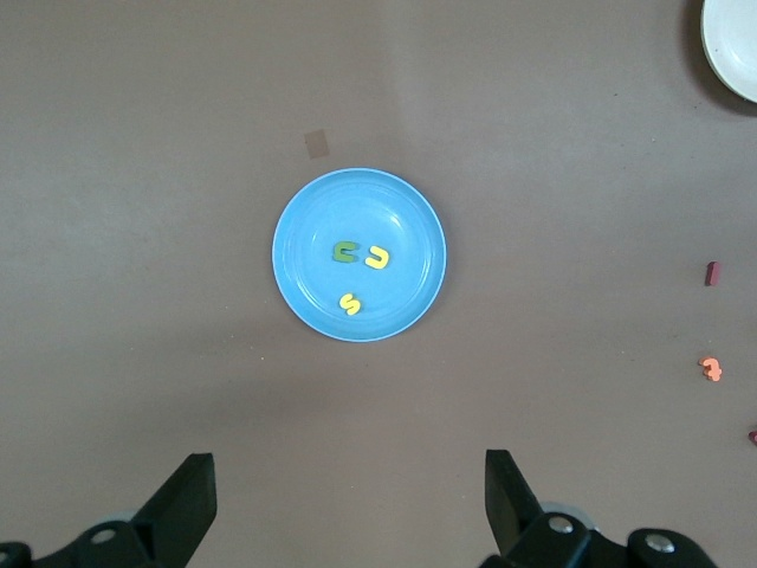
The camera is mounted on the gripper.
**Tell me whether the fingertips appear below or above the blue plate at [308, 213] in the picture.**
below

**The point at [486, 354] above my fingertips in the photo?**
yes

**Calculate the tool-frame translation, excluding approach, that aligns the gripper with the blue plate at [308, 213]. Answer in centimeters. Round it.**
8 to the left / 12 up

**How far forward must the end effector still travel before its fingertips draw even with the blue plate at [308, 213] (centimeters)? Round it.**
38

